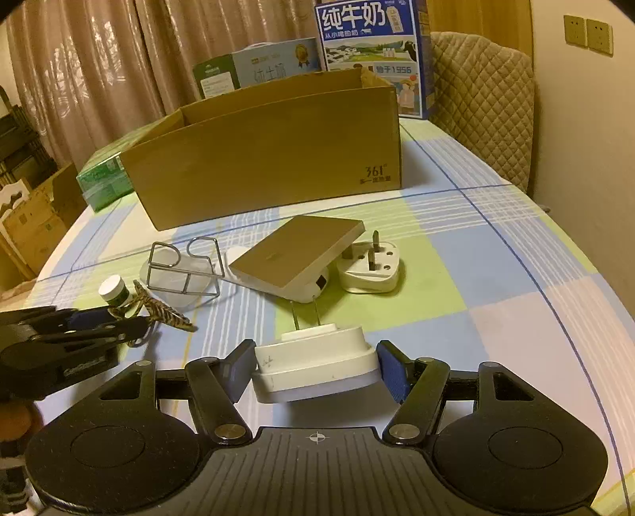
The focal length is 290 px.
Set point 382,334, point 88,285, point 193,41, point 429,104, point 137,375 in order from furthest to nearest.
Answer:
point 193,41
point 429,104
point 88,285
point 382,334
point 137,375

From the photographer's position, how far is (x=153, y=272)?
0.772 ft

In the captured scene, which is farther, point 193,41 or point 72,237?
point 193,41

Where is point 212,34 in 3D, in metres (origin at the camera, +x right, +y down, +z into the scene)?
(-0.515, -1.177, 1.028)

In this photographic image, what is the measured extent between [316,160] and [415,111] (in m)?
0.357

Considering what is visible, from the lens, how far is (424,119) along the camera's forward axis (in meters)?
0.522

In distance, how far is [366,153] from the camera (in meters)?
0.304

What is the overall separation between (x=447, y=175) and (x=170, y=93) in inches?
54.95

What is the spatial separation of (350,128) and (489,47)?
24.04 inches

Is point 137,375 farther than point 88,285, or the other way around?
point 88,285

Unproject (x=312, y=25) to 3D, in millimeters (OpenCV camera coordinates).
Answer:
(-23, -1189, 1049)

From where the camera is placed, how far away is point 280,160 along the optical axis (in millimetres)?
308

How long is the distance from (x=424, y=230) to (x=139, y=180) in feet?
1.116

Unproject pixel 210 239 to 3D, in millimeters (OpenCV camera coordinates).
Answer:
(-124, -41, 331)

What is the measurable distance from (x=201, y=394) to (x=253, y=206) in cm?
30.6

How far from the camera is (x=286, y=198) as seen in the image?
34.5 cm

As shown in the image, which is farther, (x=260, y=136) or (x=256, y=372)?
(x=260, y=136)

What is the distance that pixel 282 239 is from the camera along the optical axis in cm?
25.3

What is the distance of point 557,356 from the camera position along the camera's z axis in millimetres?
153

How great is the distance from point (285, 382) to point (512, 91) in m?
0.859

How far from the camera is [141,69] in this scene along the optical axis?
1.039m

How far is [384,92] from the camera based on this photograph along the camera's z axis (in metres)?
0.253

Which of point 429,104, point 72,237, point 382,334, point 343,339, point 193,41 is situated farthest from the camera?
point 193,41
